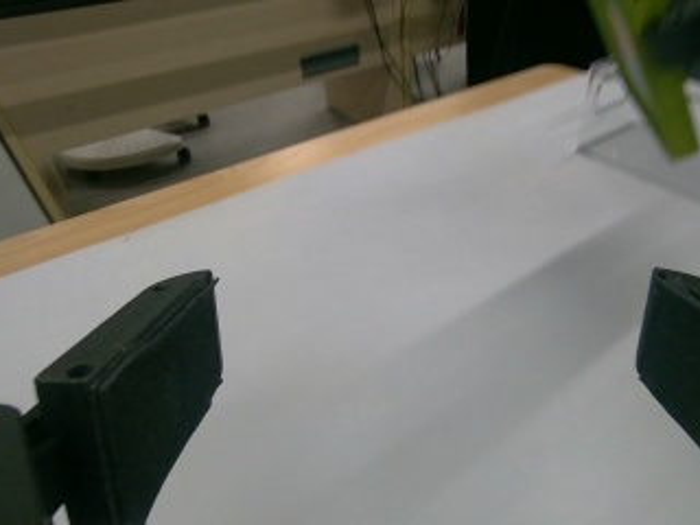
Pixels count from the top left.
I want to know how far the green case at pixel (650, 75) is from the camera. [centimeters] Reply in plain English.
The green case at pixel (650, 75) has a depth from the camera of 18 centimetres.

Is the spot at (224, 158) at less than 400 centimetres from the camera?
yes

The spot at (569, 62) is how far from the camera, in centimeters? Reply in plain English.
The spot at (569, 62) sits 131 centimetres from the camera.

